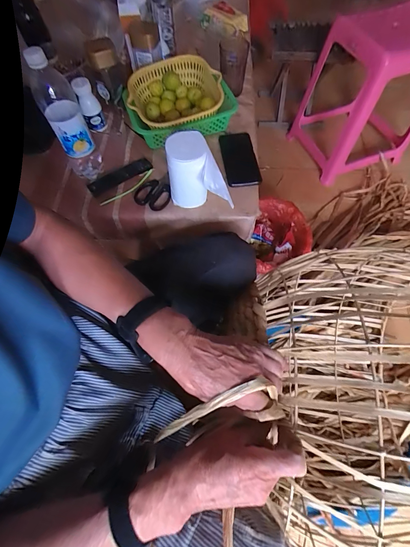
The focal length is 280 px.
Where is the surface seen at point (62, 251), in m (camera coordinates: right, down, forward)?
(-0.177, -0.027, 0.347)

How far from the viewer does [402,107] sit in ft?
4.761

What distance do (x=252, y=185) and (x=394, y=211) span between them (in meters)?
0.753

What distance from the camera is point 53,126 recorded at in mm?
512

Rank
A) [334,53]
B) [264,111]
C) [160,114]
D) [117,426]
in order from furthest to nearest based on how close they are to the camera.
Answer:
[264,111] > [334,53] > [160,114] > [117,426]

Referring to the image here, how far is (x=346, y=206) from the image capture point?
109.8cm

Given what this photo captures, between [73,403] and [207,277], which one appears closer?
[73,403]

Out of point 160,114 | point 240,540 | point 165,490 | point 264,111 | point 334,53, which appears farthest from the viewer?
point 264,111

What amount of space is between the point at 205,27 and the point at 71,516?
1155 mm

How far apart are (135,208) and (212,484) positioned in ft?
1.621

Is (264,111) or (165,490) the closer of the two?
(165,490)

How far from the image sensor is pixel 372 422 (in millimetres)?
708

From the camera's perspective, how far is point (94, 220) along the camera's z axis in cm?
59.4

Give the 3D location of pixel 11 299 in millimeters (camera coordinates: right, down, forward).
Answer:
(-197, 26, 283)

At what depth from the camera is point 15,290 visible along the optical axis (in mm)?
287

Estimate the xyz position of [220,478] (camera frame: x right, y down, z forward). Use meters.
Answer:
(0.017, 0.212, 0.288)

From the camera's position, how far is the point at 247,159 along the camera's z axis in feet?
2.525

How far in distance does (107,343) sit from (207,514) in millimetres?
258

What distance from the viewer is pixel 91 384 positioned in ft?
1.240

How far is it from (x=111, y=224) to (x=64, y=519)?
19.10 inches

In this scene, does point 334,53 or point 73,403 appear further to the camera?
point 334,53

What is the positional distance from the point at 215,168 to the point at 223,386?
391 millimetres

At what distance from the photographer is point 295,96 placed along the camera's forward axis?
1.392 meters
